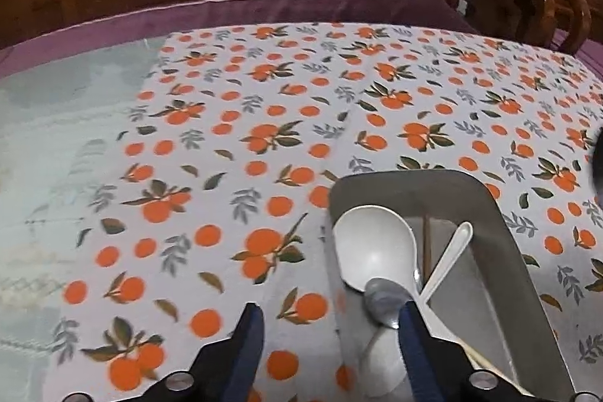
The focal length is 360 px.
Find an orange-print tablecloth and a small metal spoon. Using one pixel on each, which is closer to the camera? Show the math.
Orange-print tablecloth: at (274, 149), depth ~ 34.5 cm
Small metal spoon: at (383, 300), depth ~ 22.3 cm
Comparison: 22.3 < 34.5
Answer: small metal spoon
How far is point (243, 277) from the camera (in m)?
0.26
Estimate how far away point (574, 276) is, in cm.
27.2
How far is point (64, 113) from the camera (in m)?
0.39
